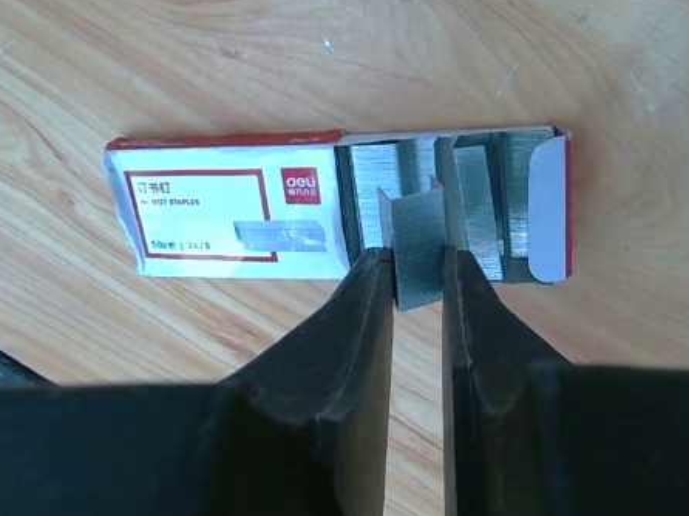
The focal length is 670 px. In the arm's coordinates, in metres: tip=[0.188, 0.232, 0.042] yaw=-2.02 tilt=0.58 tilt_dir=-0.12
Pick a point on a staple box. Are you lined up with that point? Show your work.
Staple box: at (229, 206)
Spot straight below the gripper: (437, 213)
Gap right in the picture ≈ -0.054 m
Gap up in the picture ≈ 0.003 m
Picture right, in the arm's axes = (cos(yaw), sin(yaw)) = (cos(-2.02), sin(-2.02)) = (-0.434, -0.901)
Picture up, in the arm's axes = (-sin(yaw), cos(yaw)) = (0.901, -0.434)
Move = gap right · picture right + gap up · picture up = -0.054 · (-0.434, -0.901) + 0.003 · (0.901, -0.434) = (0.026, 0.047) m
New position = tip + move = (0.188, 0.232) + (0.026, 0.047) = (0.214, 0.279) m
Distance to move = √(0.026² + 0.047²) = 0.054 m
Lined up (within 0.02 m)? 0.054 ≥ 0.02, so no
